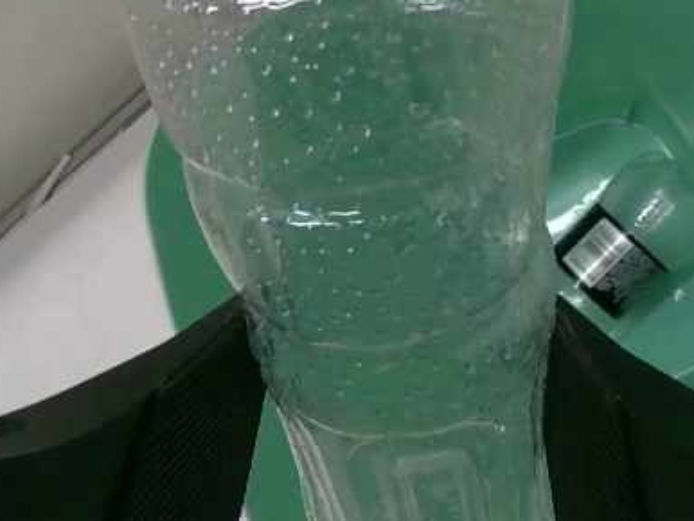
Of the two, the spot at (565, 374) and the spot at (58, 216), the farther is the spot at (58, 216).
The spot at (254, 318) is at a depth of 13 centimetres.
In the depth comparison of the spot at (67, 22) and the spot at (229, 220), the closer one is the spot at (229, 220).
